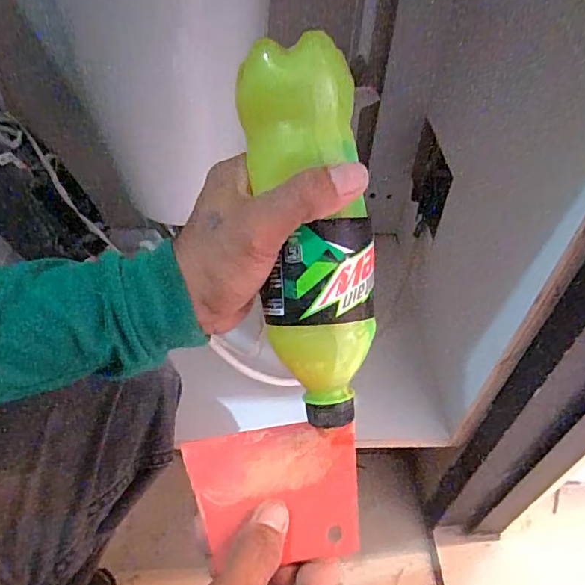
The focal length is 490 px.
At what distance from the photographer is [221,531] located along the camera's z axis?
28.2cm

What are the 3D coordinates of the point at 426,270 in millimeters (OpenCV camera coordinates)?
(177, -28, 671)

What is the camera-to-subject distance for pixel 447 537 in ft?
2.227

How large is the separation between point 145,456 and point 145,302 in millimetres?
214

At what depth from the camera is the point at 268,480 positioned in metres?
0.299

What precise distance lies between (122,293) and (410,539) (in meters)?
0.600

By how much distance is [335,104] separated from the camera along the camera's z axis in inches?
10.30

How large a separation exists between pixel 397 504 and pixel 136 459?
44.4cm

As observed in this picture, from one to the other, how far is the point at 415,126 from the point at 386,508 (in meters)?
0.534

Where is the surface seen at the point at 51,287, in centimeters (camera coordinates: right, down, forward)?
(-13.3, -0.3, 26.7)

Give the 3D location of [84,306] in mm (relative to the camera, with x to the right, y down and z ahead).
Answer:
(-115, 8, 269)

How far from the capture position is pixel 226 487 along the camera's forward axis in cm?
29.7

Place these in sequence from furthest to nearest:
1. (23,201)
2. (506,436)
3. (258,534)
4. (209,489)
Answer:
(23,201)
(506,436)
(209,489)
(258,534)

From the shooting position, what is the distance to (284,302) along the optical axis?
277 millimetres

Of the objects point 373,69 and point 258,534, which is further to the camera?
point 373,69

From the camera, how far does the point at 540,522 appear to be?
0.700 meters

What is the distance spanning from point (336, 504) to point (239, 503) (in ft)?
0.193

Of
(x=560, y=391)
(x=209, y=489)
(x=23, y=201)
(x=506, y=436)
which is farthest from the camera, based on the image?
(x=23, y=201)

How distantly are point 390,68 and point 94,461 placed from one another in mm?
533

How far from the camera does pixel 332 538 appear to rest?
280mm

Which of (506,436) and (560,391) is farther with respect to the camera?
(506,436)

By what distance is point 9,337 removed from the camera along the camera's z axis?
26.4 cm

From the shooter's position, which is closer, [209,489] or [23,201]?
[209,489]
